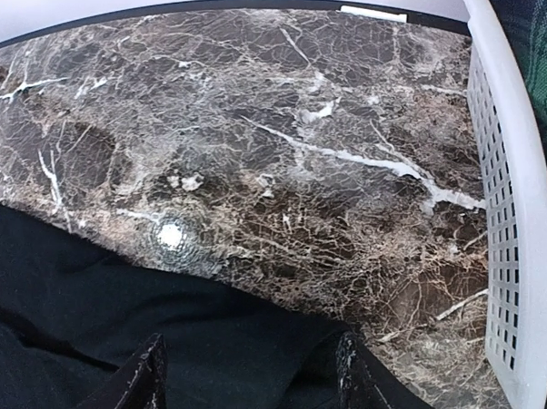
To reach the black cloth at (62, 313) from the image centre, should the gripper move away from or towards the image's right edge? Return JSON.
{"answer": "away from"}
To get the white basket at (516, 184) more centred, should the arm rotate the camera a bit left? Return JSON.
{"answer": "no"}
